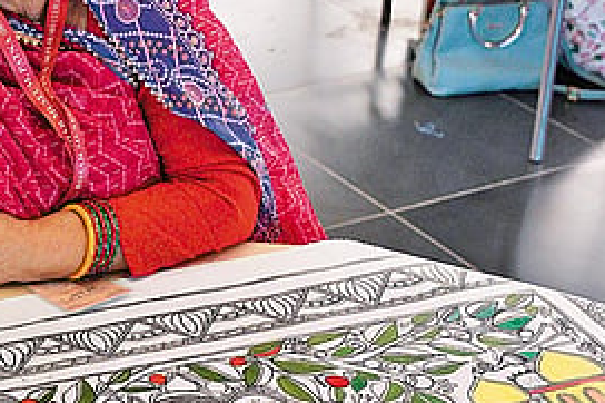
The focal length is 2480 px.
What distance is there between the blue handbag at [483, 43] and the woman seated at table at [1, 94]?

2.02 metres

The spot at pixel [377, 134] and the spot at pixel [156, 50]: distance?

1.73 metres

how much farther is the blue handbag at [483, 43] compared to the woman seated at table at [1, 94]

1.87 metres

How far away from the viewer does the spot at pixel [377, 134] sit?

4.17 metres

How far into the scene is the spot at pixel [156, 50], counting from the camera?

2.49 metres

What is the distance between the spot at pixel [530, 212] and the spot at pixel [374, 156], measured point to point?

0.32 metres

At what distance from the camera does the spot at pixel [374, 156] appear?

4.08 metres

